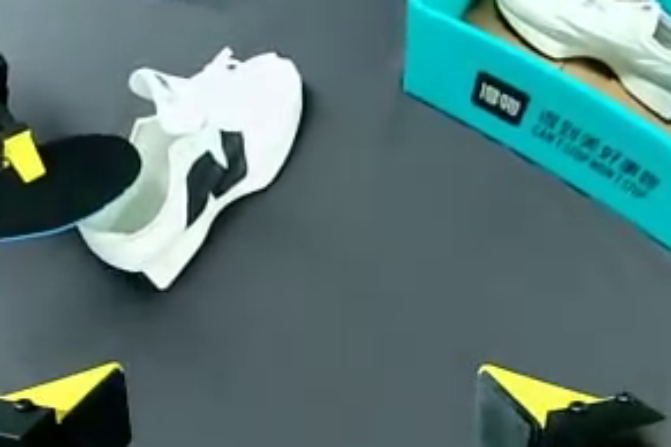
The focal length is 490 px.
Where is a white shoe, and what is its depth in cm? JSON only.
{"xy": [213, 144], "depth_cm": 45.4}
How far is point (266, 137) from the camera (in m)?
0.498
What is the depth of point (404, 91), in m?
0.539
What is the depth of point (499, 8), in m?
0.532
